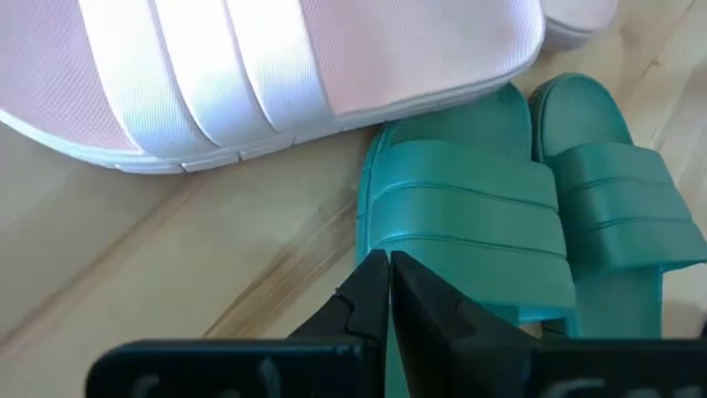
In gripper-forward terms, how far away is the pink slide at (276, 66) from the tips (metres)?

0.039m

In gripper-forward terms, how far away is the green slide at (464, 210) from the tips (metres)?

0.055m

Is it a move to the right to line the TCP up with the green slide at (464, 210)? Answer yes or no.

yes

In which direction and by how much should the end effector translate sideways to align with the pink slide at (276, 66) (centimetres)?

3.9cm to the left

